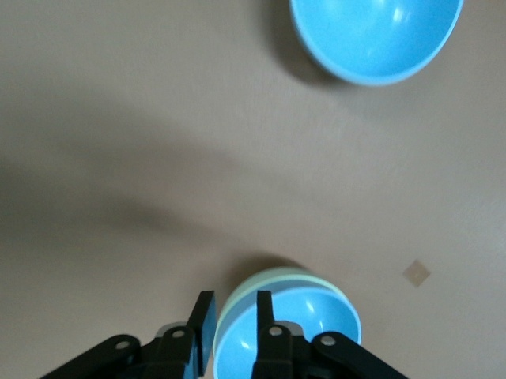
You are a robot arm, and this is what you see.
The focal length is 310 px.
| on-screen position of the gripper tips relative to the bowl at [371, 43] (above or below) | below |
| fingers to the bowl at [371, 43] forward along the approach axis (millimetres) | 113 |
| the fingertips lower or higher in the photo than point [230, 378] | higher |
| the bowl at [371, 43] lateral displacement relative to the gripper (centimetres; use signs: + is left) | -11.0 |
